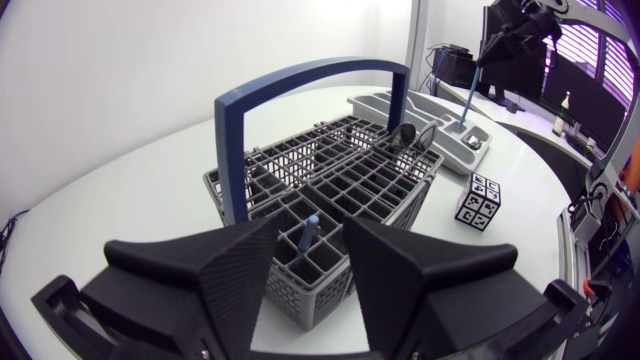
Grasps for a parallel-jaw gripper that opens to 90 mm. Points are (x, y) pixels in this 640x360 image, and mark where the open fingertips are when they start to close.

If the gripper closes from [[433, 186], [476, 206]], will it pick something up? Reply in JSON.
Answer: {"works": false, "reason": "finger_hits_object"}

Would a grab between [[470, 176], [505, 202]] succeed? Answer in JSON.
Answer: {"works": false, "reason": "slips"}

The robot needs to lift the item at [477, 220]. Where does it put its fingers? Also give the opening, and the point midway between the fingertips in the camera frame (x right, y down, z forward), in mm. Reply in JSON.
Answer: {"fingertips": [[458, 187], [496, 216]], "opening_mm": 88, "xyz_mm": [272, 62, 292]}

